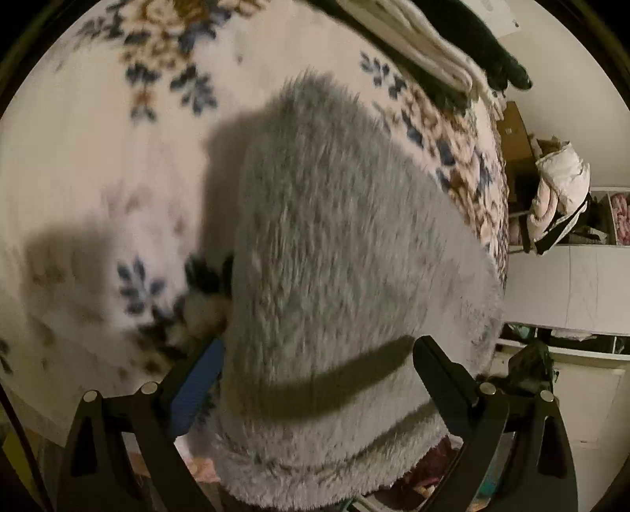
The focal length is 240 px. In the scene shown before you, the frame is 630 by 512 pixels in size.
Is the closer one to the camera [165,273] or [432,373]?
[432,373]

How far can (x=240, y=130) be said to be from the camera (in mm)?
146

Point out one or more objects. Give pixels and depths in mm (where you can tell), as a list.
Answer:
- grey fuzzy pants [334, 256]: 99 mm
- floral blanket [98, 157]

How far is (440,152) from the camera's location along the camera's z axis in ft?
0.978

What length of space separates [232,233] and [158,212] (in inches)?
2.02

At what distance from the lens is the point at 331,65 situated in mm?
187

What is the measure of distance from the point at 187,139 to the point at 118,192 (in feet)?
0.186

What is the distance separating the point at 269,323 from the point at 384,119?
253 mm

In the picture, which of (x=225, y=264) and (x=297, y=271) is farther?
(x=225, y=264)

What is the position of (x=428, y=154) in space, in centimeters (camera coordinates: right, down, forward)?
(15.2, -15.2, 27.8)

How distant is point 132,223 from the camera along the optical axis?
113 mm

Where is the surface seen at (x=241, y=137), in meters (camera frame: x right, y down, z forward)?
(-0.053, -0.091, 0.148)

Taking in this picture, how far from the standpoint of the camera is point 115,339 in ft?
0.362

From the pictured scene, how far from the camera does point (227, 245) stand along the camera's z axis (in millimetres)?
151

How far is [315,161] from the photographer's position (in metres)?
0.093

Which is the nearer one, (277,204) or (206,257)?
(277,204)

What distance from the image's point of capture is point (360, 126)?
10.1 centimetres

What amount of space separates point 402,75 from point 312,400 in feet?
1.301
